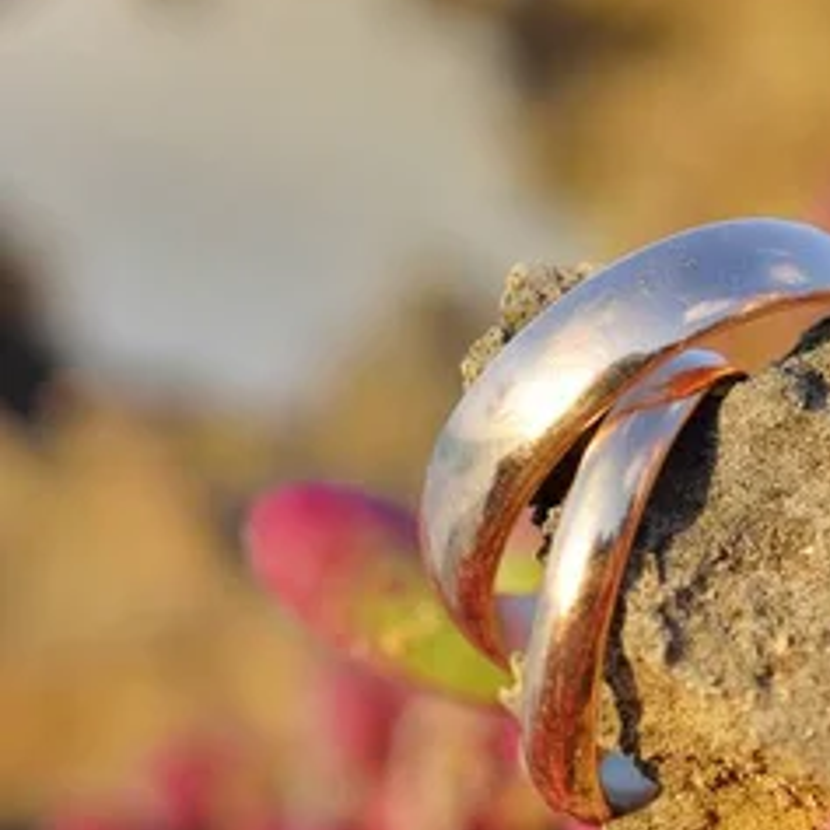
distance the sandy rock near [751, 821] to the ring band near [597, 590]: 1.1 centimetres
